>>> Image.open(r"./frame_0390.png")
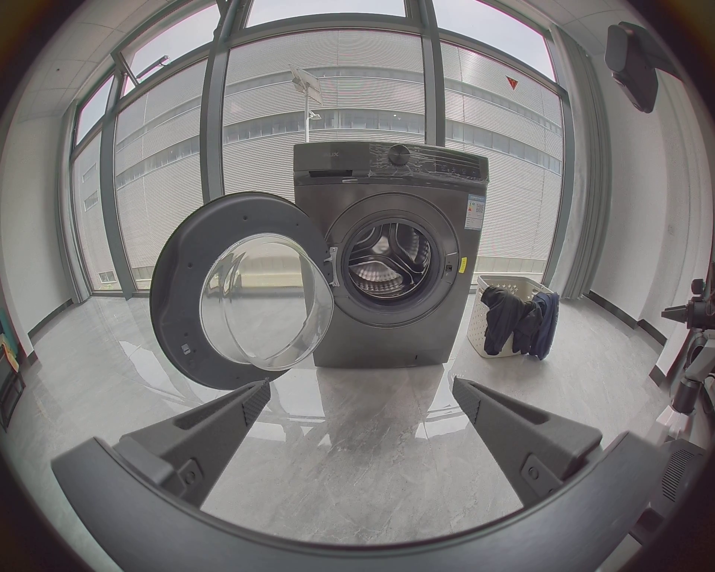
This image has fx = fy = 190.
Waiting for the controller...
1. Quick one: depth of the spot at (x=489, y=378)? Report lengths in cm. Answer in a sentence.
The spot at (x=489, y=378) sits about 70.5 cm away.
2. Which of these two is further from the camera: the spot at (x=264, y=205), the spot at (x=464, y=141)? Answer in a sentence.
It would be the spot at (x=464, y=141).
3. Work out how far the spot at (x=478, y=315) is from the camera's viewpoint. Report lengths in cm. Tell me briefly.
Roughly 85.2 cm from the viewpoint.
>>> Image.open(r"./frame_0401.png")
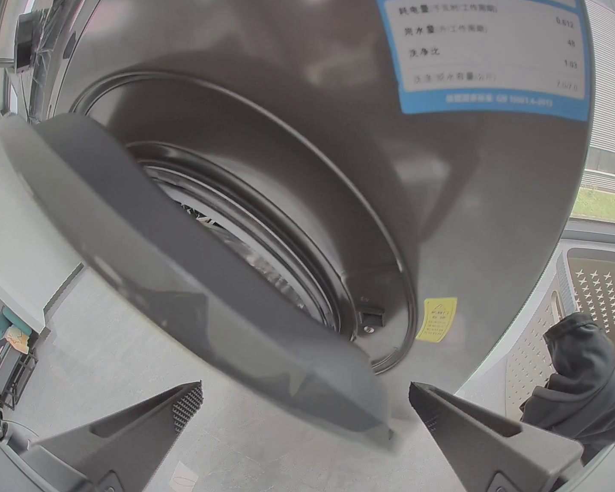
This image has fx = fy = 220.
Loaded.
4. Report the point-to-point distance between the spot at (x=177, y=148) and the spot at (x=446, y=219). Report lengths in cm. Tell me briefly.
Estimated: 14.4 cm.
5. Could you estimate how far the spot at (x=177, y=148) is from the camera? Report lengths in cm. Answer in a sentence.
It's about 11.5 cm away.
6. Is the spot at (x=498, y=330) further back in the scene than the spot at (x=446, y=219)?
Yep.
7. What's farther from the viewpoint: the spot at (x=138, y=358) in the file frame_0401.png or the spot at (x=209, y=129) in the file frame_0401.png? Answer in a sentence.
The farther one is the spot at (x=138, y=358) in the file frame_0401.png.
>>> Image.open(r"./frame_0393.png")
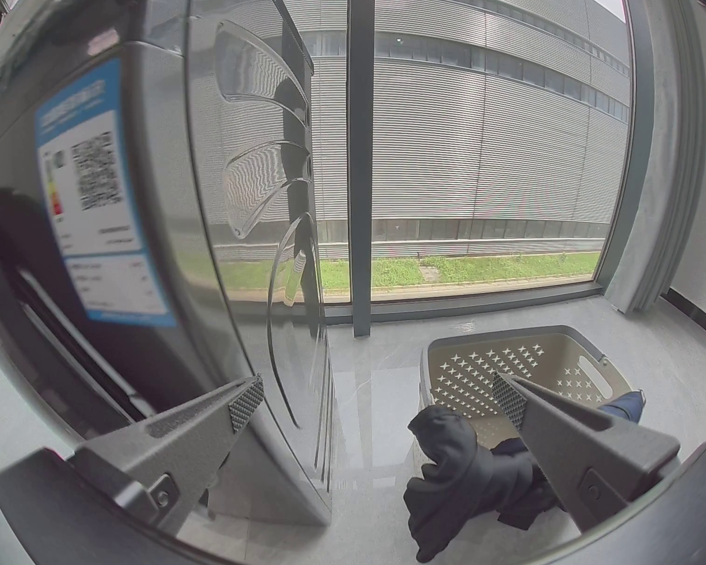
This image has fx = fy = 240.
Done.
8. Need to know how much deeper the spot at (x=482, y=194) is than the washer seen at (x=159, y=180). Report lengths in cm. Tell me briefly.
About 77.6 cm.
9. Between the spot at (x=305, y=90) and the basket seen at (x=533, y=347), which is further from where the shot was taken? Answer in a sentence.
The basket seen at (x=533, y=347) lies farther out.
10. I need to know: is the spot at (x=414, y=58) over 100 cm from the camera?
Nope.
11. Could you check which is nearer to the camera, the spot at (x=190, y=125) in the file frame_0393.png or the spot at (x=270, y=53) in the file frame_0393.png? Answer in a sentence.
That's the spot at (x=190, y=125) in the file frame_0393.png.
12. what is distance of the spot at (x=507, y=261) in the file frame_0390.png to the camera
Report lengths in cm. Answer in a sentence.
The depth is 147.1 cm.
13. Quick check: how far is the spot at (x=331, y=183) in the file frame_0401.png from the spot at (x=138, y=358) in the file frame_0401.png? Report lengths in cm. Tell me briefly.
roughly 122.2 cm
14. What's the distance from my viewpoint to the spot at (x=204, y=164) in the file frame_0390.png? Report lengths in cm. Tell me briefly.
92.3 cm, roughly.
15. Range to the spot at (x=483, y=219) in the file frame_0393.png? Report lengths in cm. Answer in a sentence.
The depth is 90.5 cm.
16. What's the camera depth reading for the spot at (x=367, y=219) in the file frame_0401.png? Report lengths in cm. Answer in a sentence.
It's roughly 10.2 cm from the lens.
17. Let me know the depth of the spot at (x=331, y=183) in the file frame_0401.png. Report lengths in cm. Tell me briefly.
9.8 cm, roughly.
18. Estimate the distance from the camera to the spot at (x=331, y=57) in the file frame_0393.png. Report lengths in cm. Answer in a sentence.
The spot at (x=331, y=57) in the file frame_0393.png sits about 56.1 cm away.
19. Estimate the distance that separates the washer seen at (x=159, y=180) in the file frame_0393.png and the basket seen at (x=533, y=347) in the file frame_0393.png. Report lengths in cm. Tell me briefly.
About 63.4 cm, straight-line.
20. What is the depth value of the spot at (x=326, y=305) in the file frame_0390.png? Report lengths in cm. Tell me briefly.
Somewhere near 45.9 cm.
